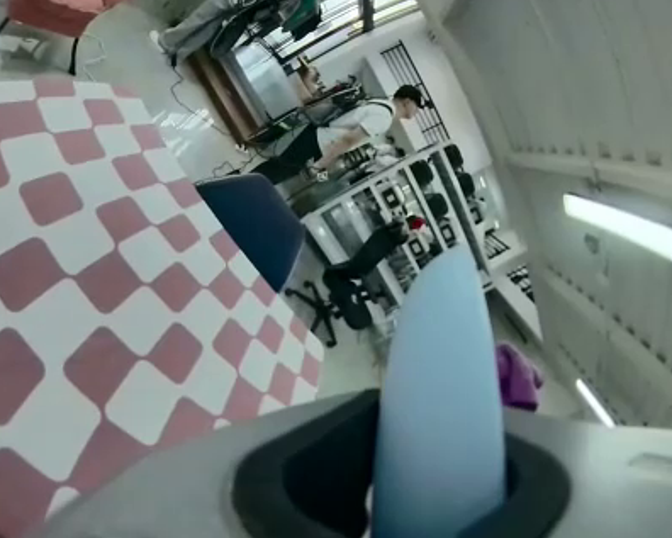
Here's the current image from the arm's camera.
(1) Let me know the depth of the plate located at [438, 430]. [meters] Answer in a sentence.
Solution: The camera sees the plate located at [438, 430] at a depth of 0.07 metres.
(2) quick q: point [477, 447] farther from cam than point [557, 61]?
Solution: No
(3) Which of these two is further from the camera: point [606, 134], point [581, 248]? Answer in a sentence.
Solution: Out of point [606, 134] and point [581, 248], the one further from the camera is point [581, 248].
